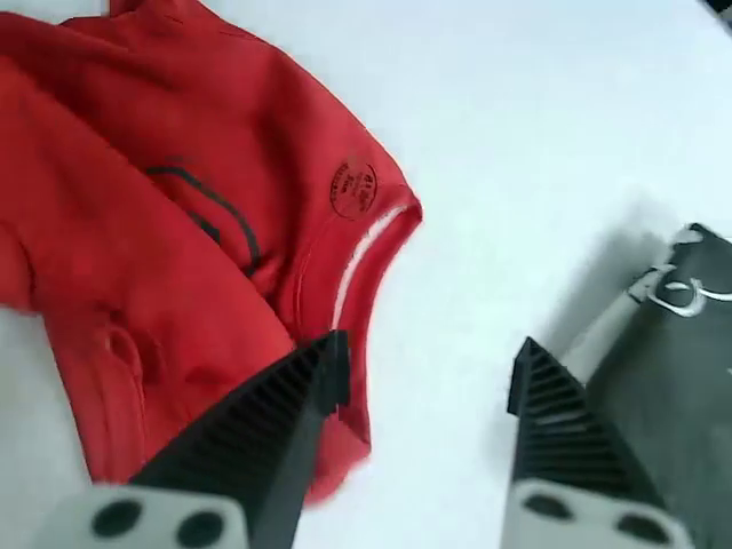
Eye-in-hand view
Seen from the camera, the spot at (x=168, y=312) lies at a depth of 227 millimeters.
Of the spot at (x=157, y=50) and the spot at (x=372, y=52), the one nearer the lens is the spot at (x=157, y=50).
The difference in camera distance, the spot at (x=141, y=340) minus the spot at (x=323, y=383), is 107 millimeters.
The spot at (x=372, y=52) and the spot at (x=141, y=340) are 193 millimeters apart.
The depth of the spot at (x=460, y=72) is 299 millimeters.
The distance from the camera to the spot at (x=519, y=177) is 299 millimeters.
